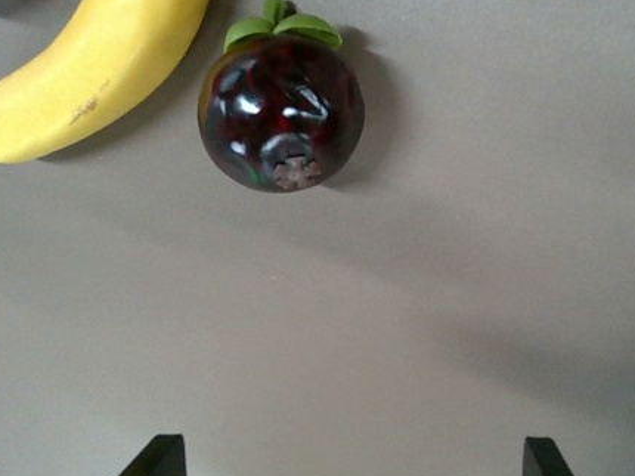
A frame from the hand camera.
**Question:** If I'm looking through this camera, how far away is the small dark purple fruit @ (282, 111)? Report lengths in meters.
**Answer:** 0.194 m

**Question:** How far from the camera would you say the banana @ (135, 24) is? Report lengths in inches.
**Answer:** 8.5 in

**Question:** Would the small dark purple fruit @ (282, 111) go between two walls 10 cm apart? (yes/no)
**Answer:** yes

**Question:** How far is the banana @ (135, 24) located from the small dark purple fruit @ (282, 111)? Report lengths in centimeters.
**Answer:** 7.5 cm

